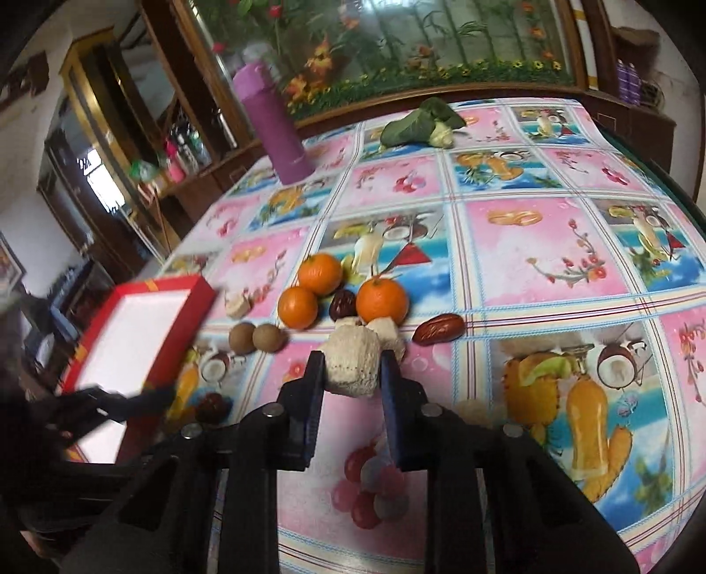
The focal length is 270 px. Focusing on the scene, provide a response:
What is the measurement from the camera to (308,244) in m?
0.280

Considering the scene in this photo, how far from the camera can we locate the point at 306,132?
118.6 cm

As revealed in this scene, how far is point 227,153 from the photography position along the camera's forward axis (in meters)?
1.374

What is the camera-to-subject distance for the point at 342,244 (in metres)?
0.260

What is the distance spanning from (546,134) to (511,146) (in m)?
0.105

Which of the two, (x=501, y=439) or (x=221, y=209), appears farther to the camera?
(x=221, y=209)

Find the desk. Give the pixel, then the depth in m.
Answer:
(552, 247), 0.170 m

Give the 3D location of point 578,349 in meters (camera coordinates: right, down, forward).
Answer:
(0.136, 0.035, 0.116)

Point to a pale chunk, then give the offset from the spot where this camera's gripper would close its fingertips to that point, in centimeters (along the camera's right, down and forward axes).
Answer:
(353, 364), offset (0.1, -0.6, -1.9)

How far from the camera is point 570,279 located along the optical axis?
5.78 inches

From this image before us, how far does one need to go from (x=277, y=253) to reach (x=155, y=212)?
209.1 cm

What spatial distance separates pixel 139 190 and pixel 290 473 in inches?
88.09

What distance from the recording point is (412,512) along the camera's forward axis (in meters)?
0.096

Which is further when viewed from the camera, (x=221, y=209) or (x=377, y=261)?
(x=221, y=209)

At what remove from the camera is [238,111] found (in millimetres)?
1178

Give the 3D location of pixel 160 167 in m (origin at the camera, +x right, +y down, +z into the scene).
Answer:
(-1.417, -0.930, 1.512)

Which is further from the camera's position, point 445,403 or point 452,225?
point 452,225

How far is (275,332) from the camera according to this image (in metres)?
0.188

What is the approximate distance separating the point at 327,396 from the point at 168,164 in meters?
1.986

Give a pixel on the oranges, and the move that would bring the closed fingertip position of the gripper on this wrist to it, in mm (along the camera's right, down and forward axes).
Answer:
(382, 300), offset (18, -31, 32)
